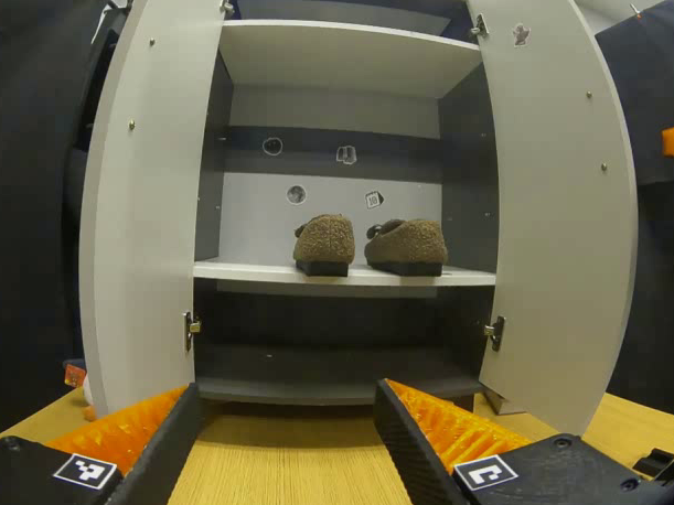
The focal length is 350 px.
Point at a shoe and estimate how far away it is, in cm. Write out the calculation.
Position in the image: (324, 249)
Opposite edges: (295, 245), (354, 245)
Size in the image = 354 - 295 = 59 px
Actual size ≈ 7.7 cm
Depth = focal length · actual size / size in the image = 350 · 7.7 / 59 = 45.7 cm
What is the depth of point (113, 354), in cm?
25.7
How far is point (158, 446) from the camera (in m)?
0.092
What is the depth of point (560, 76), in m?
0.300
